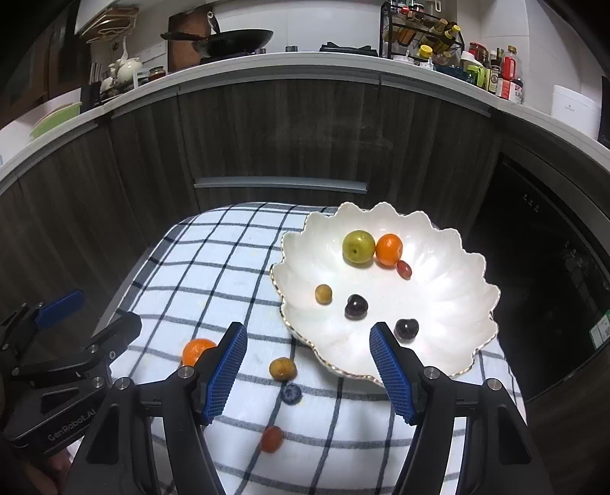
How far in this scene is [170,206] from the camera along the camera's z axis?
790 mm

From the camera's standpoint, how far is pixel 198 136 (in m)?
0.60

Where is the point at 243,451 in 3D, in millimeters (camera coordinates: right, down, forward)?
(-61, 180, 163)

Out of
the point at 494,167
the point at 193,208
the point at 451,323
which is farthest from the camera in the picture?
the point at 193,208

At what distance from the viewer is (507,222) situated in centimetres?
47.6

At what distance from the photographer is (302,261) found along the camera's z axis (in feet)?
1.01

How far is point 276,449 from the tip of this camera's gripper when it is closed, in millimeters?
144

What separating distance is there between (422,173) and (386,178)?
11.5 centimetres

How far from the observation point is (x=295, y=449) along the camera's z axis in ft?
0.55

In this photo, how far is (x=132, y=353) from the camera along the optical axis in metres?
0.22

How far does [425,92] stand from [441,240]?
1.472 ft

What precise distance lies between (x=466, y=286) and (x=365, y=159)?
48.4 centimetres

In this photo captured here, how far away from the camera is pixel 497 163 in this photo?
483 mm

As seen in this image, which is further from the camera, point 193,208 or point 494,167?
point 193,208

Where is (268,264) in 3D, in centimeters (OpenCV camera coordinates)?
(-6.0, 0.4, 34.8)

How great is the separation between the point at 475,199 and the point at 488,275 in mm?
259

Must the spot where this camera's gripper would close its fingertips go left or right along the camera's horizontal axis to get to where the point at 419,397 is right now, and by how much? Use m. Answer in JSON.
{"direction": "right", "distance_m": 0.036}

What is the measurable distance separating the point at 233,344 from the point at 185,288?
10.05 inches

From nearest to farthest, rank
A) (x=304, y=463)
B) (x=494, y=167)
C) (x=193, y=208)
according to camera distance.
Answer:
1. (x=304, y=463)
2. (x=494, y=167)
3. (x=193, y=208)

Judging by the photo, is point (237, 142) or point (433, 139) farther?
point (237, 142)

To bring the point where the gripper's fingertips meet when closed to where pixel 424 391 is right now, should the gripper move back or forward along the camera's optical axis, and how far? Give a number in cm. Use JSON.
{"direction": "back", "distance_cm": 6.3}

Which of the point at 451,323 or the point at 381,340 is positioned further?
the point at 451,323

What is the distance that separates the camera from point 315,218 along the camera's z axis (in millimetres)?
333

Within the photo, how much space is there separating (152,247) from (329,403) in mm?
1109

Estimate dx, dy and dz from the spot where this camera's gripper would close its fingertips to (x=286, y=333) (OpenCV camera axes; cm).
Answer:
(-2.7, 4.7, 13.8)

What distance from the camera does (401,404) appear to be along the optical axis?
2.70 inches

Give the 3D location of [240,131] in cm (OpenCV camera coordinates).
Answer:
(-19.6, -38.0, 58.8)
